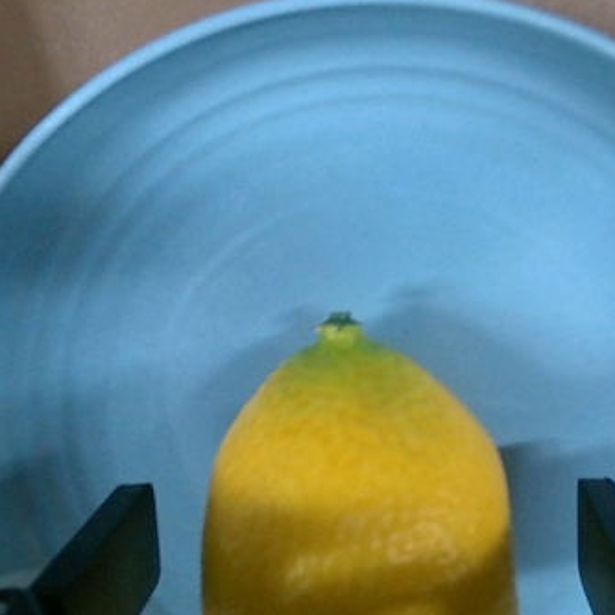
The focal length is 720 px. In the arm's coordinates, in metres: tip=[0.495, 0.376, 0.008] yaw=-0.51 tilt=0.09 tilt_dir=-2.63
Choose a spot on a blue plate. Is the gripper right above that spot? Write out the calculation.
Blue plate: at (458, 170)
Going straight down, the gripper lands at: (374, 461)
Gap right in the image ≈ 0.021 m
Gap up in the image ≈ 0.073 m
Image right, in the arm's axes = (cos(yaw), sin(yaw)) = (cos(-0.51), sin(-0.51)) = (0.873, -0.488)
Image up, in the arm's axes = (-sin(yaw), cos(yaw)) = (0.488, 0.873)
Move = gap right × image right + gap up × image up = 0.021 × (0.873, -0.488) + 0.073 × (0.488, 0.873) = (0.054, 0.053) m
Target = tip + move = (0.495, 0.376) + (0.054, 0.053) = (0.549, 0.429) m
Length of the move = √(0.054² + 0.053²) = 0.076 m
Lined up (within 0.02 m)? 0.076 ≥ 0.02, so no
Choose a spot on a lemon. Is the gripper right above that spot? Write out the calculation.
Lemon: at (357, 532)
Going straight down, the gripper lands at: (374, 461)
Gap right in the image ≈ 0.004 m
Gap up in the image ≈ 0.020 m, ignoring height (the point only appears below the landing spot because of the viewpoint)
Image right, in the arm's axes = (cos(yaw), sin(yaw)) = (cos(-0.51), sin(-0.51)) = (0.873, -0.488)
Image up, in the arm's axes = (-sin(yaw), cos(yaw)) = (0.488, 0.873)
Move = gap right × image right + gap up × image up = 0.004 × (0.873, -0.488) + 0.020 × (0.488, 0.873) = (0.013, 0.016) m
Target = tip + move = (0.495, 0.376) + (0.013, 0.016) = (0.508, 0.392) m
Length of the move = √(0.013² + 0.016²) = 0.021 m
Lined up (within 0.02 m)? 0.021 ≥ 0.02, so no
